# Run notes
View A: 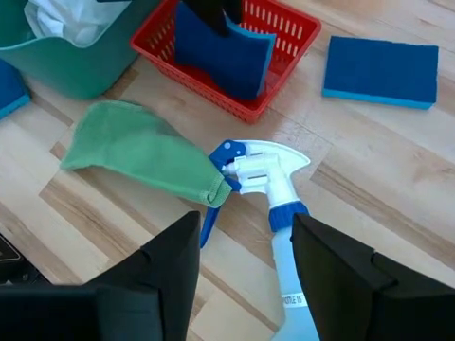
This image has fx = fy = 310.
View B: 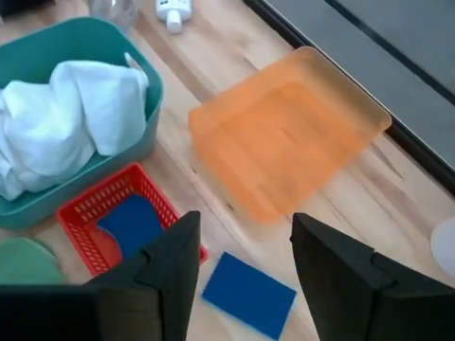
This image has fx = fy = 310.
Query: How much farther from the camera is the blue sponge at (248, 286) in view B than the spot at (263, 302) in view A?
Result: 11.0 centimeters
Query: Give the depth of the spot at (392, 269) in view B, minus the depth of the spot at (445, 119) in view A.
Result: -24.1 centimeters
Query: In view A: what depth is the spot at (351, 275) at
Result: roughly 6.7 centimeters
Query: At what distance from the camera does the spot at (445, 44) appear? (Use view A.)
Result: roughly 32.9 centimeters
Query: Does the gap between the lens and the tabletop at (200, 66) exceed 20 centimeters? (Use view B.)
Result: yep
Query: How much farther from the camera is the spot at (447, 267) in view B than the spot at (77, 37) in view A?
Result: 9.9 centimeters
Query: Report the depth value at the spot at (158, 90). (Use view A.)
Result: roughly 34.9 centimeters
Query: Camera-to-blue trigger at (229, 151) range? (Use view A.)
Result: roughly 27.5 centimeters
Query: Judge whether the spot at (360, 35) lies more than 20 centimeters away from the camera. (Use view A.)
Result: yep
